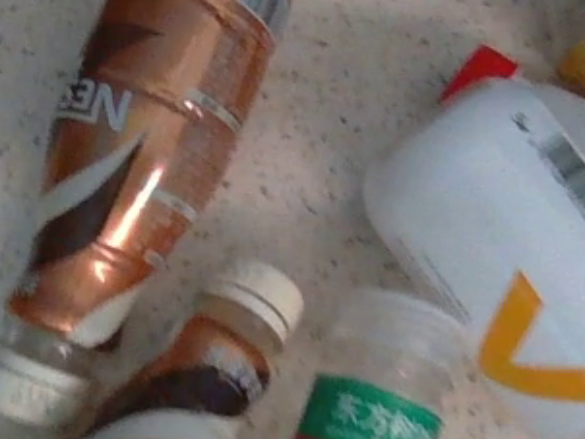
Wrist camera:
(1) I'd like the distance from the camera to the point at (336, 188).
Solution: 28.5 centimeters
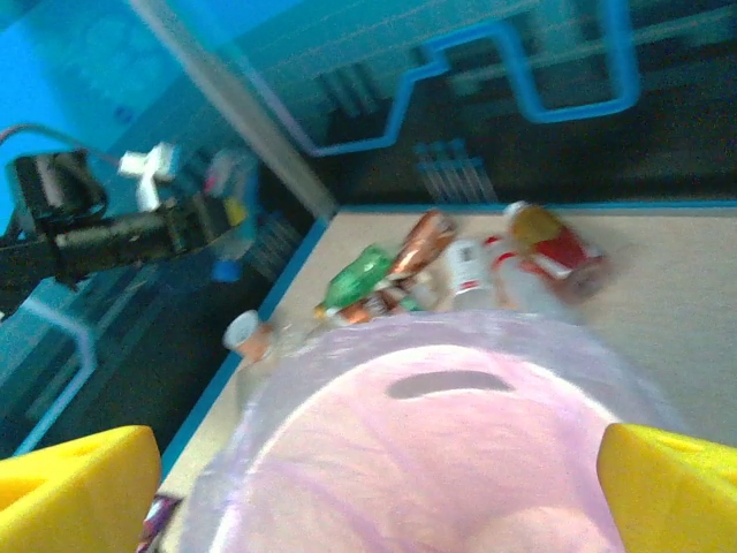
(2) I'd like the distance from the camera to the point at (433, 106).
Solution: 67.4 centimeters
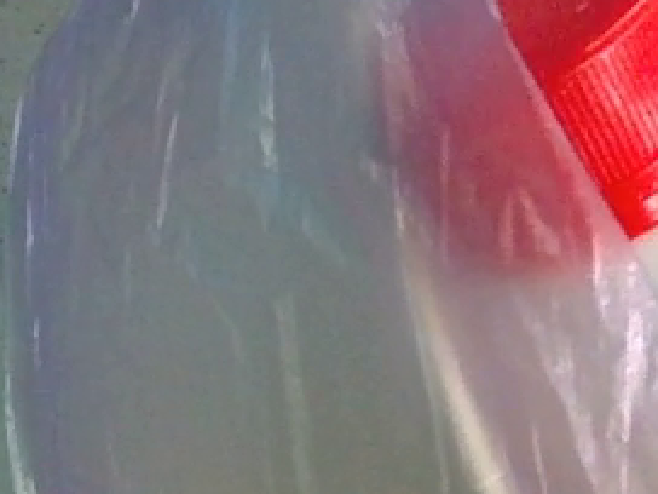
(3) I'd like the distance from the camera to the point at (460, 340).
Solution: 7.7 centimeters
